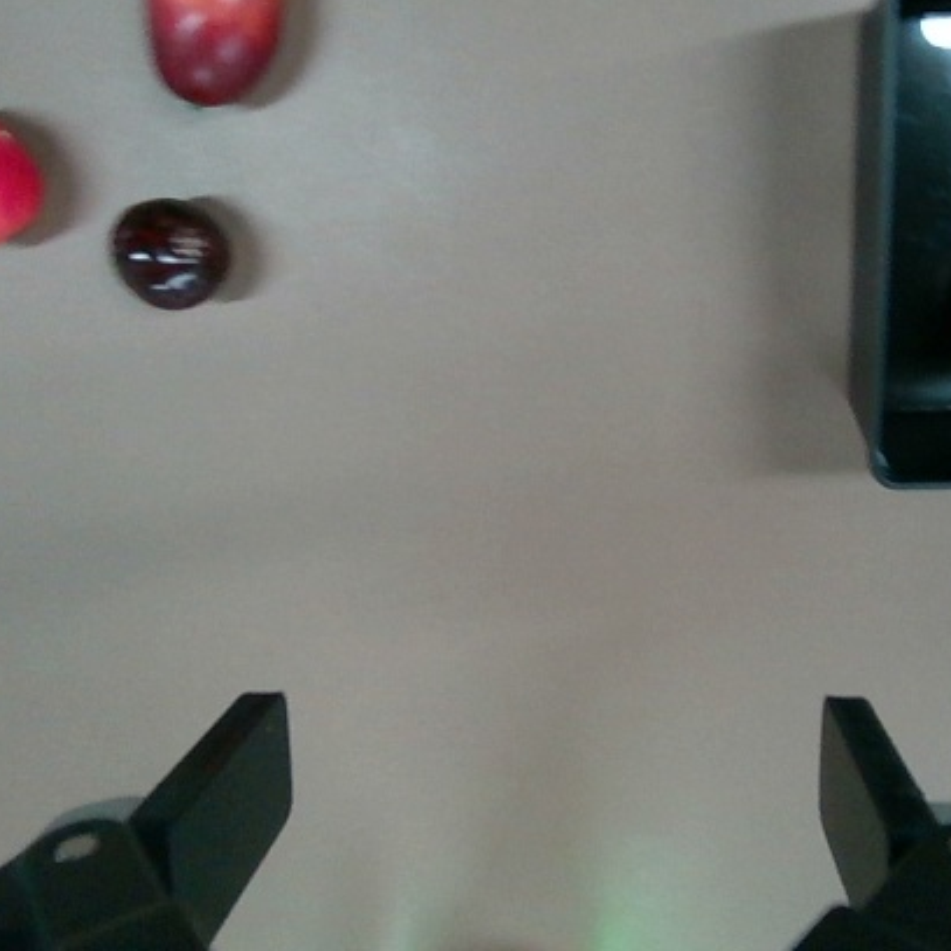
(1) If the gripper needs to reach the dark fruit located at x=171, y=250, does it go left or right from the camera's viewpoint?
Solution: left
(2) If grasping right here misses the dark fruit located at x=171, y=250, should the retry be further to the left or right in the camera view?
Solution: left
